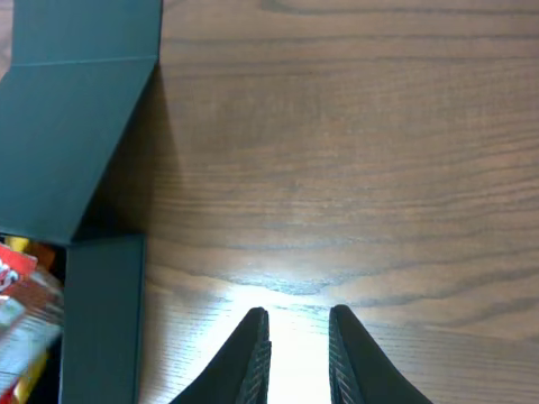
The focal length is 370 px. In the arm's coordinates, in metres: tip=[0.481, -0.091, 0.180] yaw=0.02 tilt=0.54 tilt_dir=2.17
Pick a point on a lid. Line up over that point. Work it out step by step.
Lid: at (21, 170)
Going straight down, the gripper lands at: (374, 250)
Offset right in the picture ~ -0.296 m
Offset up in the picture ~ 0.064 m
Picture right, in the arm's axes = (cos(yaw), sin(yaw)) = (cos(0.02), sin(0.02)) = (1.000, 0.020)
Picture up, in the arm's axes = (-sin(yaw), cos(yaw)) = (-0.020, 1.000)
Move = offset right * picture right + offset up * picture up = -0.296 * (1.000, 0.020) + 0.064 * (-0.020, 1.000) = (-0.297, 0.058) m
Goal = tip + move = (0.481, -0.091) + (-0.297, 0.058) = (0.184, -0.033) m
Length of the move = sqrt((-0.297)**2 + 0.058**2) = 0.303 m
Lined up before moving (within 0.02 m)? 0.303 >= 0.02, so no
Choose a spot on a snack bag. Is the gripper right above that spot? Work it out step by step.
Snack bag: at (1, 319)
Going straight down, the gripper lands at: (374, 250)
Offset right in the picture ~ -0.273 m
Offset up in the picture ~ -0.055 m
Picture right, in the arm's axes = (cos(yaw), sin(yaw)) = (cos(0.02), sin(0.02)) = (1.000, 0.020)
Picture up, in the arm's axes = (-sin(yaw), cos(yaw)) = (-0.020, 1.000)
Move = offset right * picture right + offset up * picture up = -0.273 * (1.000, 0.020) + (-0.055) * (-0.020, 1.000) = (-0.272, -0.060) m
Goal = tip + move = (0.481, -0.091) + (-0.272, -0.060) = (0.209, -0.151) m
Length of the move = sqrt((-0.272)**2 + (-0.060)**2) = 0.279 m
Lined up (within 0.02 m)? 0.279 >= 0.02, so no
